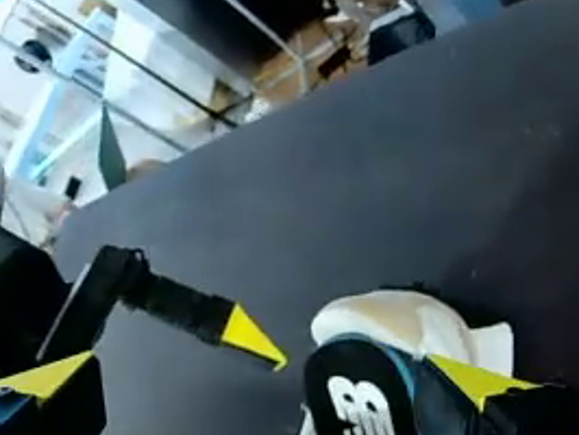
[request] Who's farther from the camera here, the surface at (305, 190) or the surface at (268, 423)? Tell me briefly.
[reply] Farther: the surface at (305, 190)
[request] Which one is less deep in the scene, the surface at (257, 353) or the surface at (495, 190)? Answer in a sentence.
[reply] The surface at (257, 353) is the nearer one.
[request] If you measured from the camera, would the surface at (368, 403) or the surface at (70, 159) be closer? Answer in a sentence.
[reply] The closer one is the surface at (368, 403).
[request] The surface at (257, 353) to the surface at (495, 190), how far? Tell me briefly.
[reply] Somewhere around 0.199 m.
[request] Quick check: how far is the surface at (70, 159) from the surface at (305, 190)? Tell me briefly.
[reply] Roughly 3.915 m.
